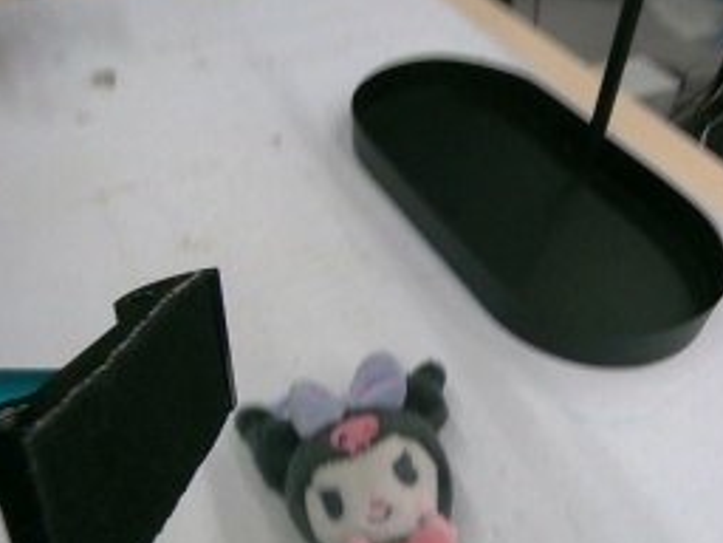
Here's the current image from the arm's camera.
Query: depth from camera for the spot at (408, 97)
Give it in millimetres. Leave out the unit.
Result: 485
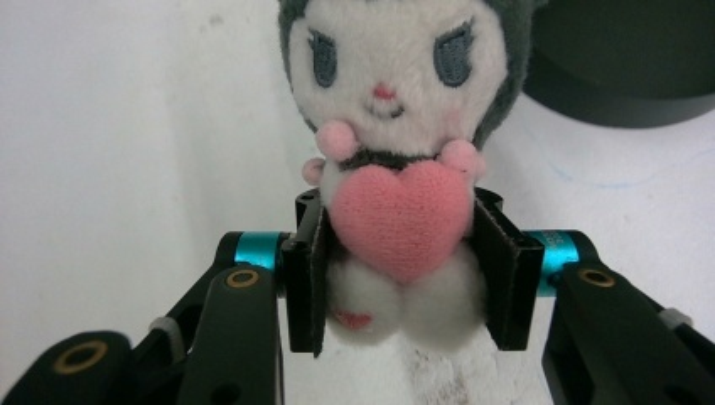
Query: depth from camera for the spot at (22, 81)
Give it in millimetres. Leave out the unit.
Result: 234
